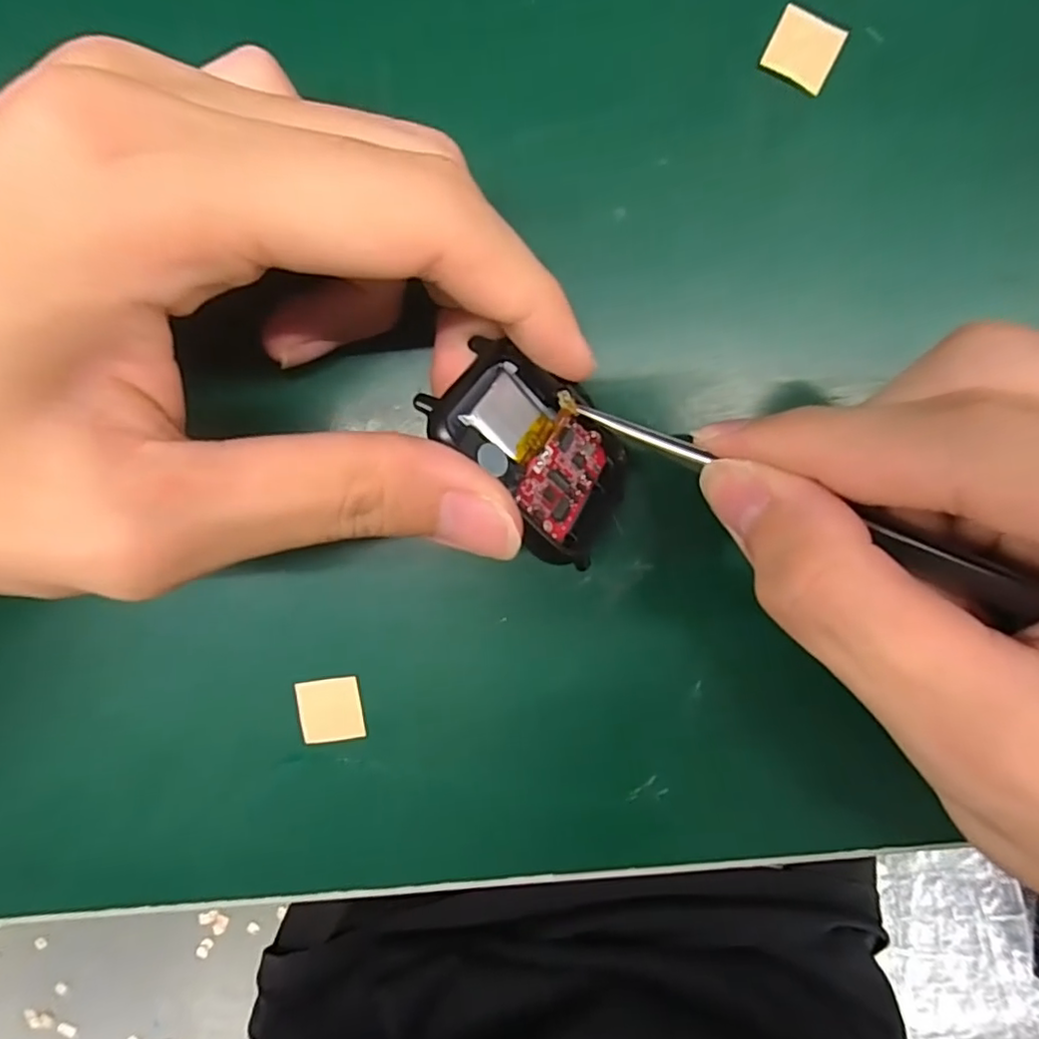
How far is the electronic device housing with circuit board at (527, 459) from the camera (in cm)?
13.4
